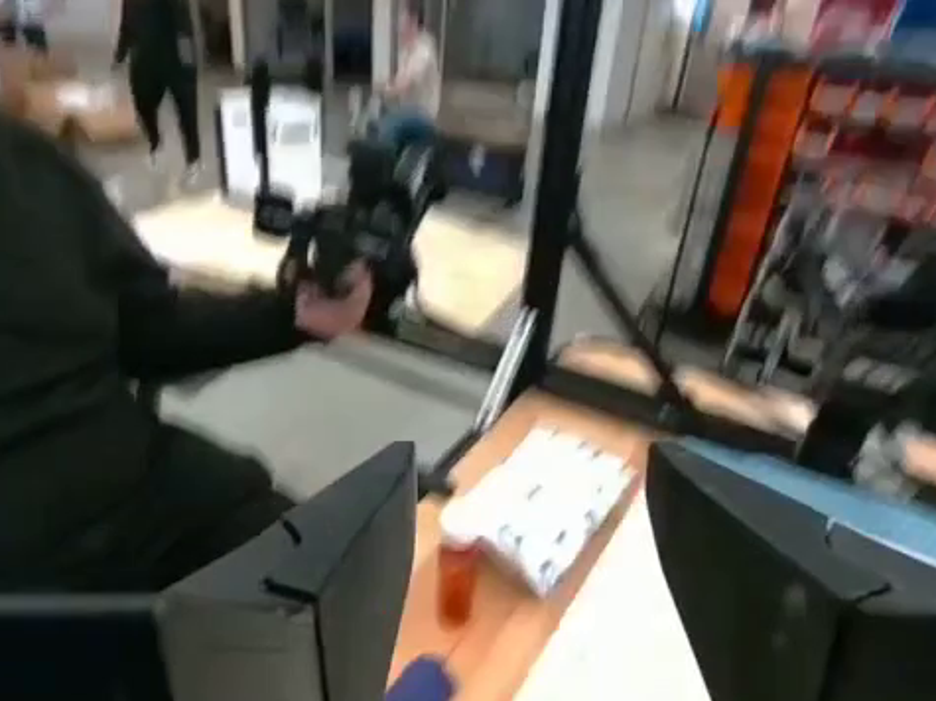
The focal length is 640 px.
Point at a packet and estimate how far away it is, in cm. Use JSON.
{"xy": [546, 501], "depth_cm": 58.8}
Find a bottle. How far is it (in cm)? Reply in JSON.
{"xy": [456, 577], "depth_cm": 50.6}
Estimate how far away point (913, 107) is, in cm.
184.6
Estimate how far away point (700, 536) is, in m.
0.086
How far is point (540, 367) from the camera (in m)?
0.822
